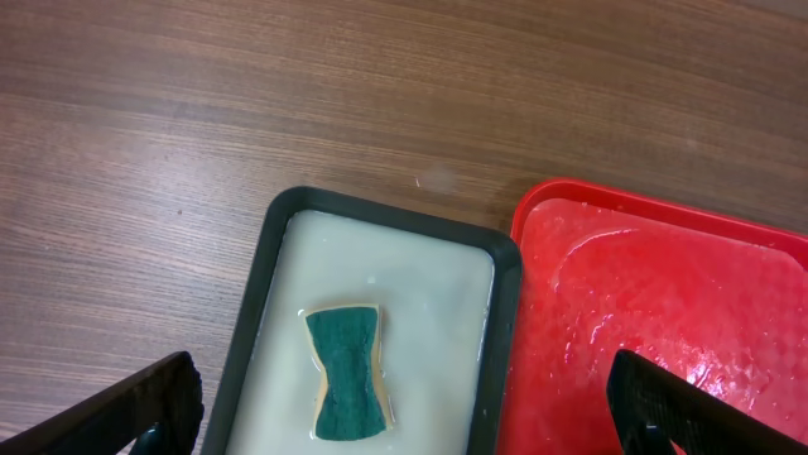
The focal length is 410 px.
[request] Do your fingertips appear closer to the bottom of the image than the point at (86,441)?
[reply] No.
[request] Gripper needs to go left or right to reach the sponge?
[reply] Aligning the TCP with the sponge requires a shift to the left.
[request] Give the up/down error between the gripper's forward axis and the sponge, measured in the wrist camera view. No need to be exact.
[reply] In tool coordinates, the vertical delta from the gripper's pointing axis to the sponge is 16 centimetres down.
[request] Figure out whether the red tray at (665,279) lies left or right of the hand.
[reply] Aligning the TCP with the red tray requires a shift to the right.
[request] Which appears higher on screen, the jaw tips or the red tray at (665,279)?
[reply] In the picture, the red tray at (665,279) appears higher than the jaw tips.
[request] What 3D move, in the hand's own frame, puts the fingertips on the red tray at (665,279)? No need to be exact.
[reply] In the end effector's own frame, reaching the red tray at (665,279) takes a move of 22 centimetres right, 12 centimetres down and 22 centimetres forward.
